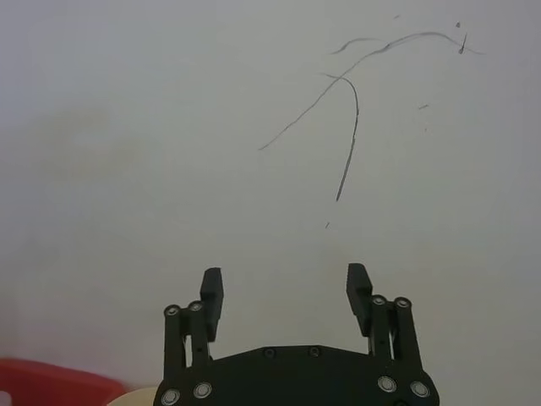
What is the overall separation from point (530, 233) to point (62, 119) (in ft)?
1.416

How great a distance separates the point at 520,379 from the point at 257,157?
29.2 cm

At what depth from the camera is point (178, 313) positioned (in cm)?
14.4

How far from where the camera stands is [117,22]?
0.302 meters

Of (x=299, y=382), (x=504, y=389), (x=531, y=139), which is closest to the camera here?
(x=299, y=382)

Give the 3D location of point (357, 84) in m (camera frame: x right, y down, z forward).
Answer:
(0.072, -0.097, 0.270)

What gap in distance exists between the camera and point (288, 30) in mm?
275

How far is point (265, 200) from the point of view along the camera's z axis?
30.9cm

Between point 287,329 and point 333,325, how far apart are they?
0.044 metres

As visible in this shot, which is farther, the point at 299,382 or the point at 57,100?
the point at 57,100

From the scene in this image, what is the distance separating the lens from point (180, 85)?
0.304 m

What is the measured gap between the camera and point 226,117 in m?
0.301

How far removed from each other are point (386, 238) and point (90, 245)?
0.296 metres

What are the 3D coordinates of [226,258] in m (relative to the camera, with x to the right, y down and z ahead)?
(-0.040, 0.054, 0.325)

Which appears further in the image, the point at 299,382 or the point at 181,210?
the point at 181,210

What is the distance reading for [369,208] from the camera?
28.9 centimetres

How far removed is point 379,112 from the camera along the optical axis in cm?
27.0

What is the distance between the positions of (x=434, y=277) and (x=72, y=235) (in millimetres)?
359

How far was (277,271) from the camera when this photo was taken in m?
0.318

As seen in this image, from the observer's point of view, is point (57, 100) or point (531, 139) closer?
point (531, 139)

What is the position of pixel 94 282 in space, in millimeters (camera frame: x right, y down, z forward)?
(-185, 84, 352)

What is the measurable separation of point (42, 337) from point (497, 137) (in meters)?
0.502

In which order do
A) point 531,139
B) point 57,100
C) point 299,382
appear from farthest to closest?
point 57,100 > point 531,139 > point 299,382
